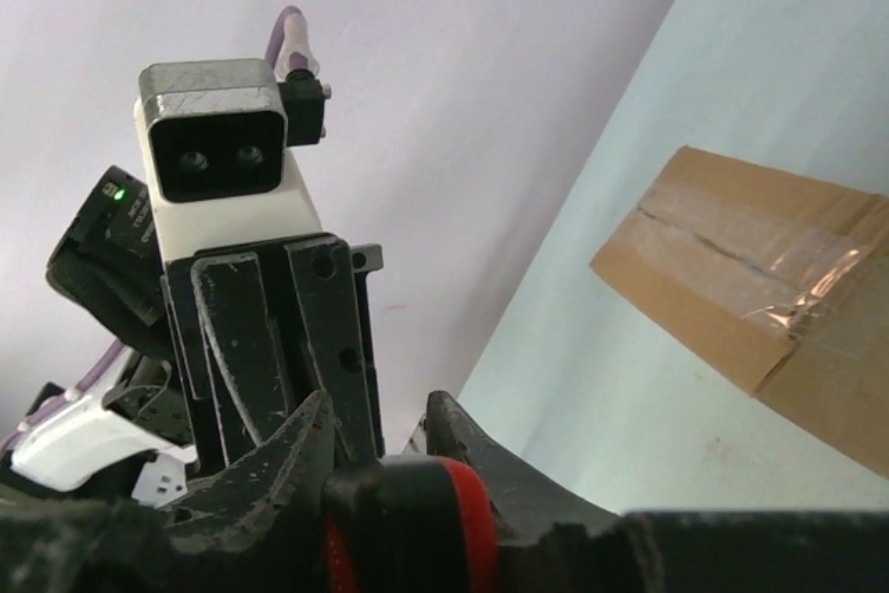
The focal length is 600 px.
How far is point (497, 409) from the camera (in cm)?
69.2
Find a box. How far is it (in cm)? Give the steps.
Position in the image: (794, 270)
Endpoints: (749, 392), (877, 196)
Size in pixels = sqrt((877 - 749)**2 + (392 - 196)**2) = 234 px
True size ~ 9.7 cm
Depth = focal length * true size / size in pixels = 600 * 9.7 / 234 = 24.9 cm
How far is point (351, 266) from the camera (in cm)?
20.2
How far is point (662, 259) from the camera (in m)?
0.35
